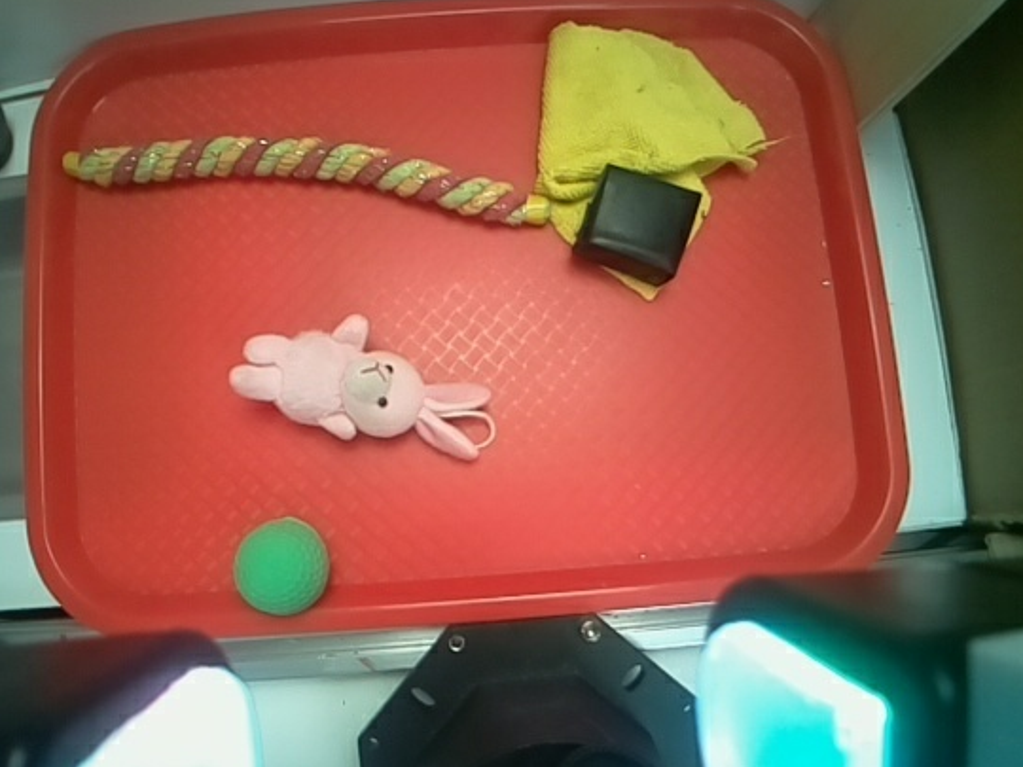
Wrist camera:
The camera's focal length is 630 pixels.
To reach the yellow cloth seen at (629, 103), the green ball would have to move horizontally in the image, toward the right.
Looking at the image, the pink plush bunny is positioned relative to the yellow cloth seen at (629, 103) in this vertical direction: down.
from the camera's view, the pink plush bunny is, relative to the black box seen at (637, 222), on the left.
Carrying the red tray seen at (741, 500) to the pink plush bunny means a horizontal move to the left in the frame.
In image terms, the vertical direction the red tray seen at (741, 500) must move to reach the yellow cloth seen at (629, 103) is up.
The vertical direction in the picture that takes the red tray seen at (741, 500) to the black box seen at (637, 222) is up.
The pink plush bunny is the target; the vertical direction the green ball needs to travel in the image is up.
